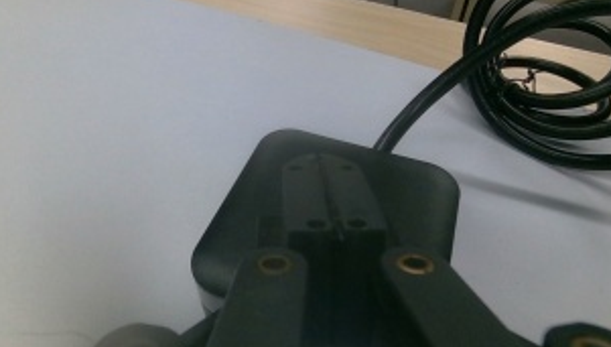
Say the depth of the surface at 29,92. Give it in millimeters. Leave out the unit.
236
camera to the surface at 502,153 distance pls
Give it in millimeters. Leave out the unit.
217
how far away is the surface at 220,82 from the camera in this shot
Give it in millimeters. Leave out the unit.
247
Tell me the distance from the viewpoint to the surface at 356,65. Give it in millimeters. Leave out the unit.
261
